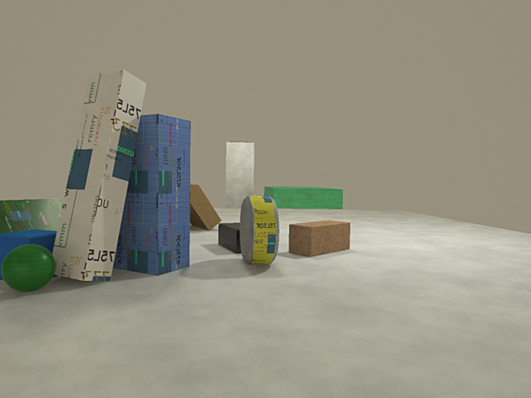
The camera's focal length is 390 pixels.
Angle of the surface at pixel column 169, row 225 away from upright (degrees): 0 deg
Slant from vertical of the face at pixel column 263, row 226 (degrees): 13 deg
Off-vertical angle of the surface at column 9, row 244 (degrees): 0 deg
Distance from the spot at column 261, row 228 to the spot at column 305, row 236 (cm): 11.5 cm
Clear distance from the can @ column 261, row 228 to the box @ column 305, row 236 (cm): 4.8 cm
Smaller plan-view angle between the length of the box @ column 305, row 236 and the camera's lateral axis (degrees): 45 deg
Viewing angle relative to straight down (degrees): 87 deg
